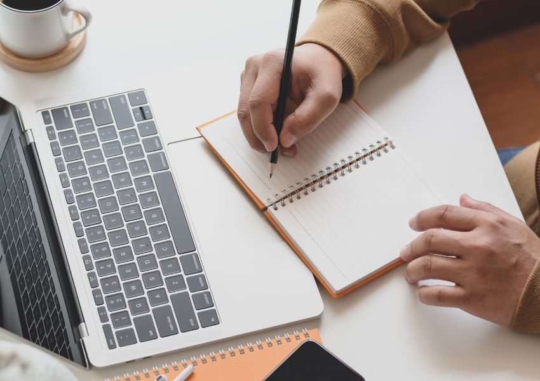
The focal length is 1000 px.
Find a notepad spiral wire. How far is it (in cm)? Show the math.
Location: (331, 173)
Endpoints: (266, 206), (392, 141)
Span in pixels = √((392 − 266)² + (206 − 141)²) = 142 px
Physical span ≈ 15.4 cm
Depth = focal length × physical span ÷ span in pixels = 1000 × 15.4 ÷ 142 = 108.5 cm
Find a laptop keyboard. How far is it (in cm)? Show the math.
Location: (129, 220)
Endpoints: (89, 101), (167, 336)
Span in pixels = √((167 − 89)² + (336 − 101)²) = 248 px
Physical span ≈ 26.1 cm
Depth = focal length × physical span ÷ span in pixels = 1000 × 26.1 ÷ 248 = 105.2 cm
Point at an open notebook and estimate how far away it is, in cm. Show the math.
Location: (333, 193)
Endpoints: (204, 125), (413, 237)
Span in pixels = √((413 − 204)² + (237 − 125)²) = 237 px
Physical span ≈ 25.7 cm
Depth = focal length × physical span ÷ span in pixels = 1000 × 25.7 ÷ 237 = 108.4 cm
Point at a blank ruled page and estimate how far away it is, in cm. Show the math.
Location: (309, 155)
Endpoints: (225, 160), (385, 133)
Span in pixels = √((385 − 225)² + (160 − 133)²) = 162 px
Physical span ≈ 18.0 cm
Depth = focal length × physical span ÷ span in pixels = 1000 × 18.0 ÷ 162 = 111.1 cm
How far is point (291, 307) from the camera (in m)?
1.018
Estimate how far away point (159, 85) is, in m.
1.145
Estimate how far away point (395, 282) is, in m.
1.046
